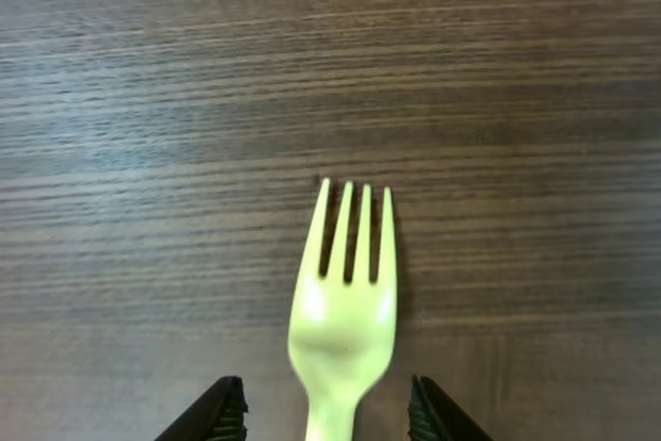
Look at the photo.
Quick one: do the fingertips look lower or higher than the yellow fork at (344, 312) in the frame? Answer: Lower.
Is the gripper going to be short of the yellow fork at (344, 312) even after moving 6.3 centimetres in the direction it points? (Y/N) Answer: N.
